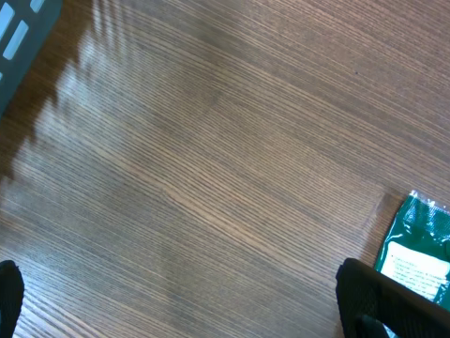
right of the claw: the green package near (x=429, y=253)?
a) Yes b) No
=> a)
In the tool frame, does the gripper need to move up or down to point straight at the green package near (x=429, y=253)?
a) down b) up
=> a)
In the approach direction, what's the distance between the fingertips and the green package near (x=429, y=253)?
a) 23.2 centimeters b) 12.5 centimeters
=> b)
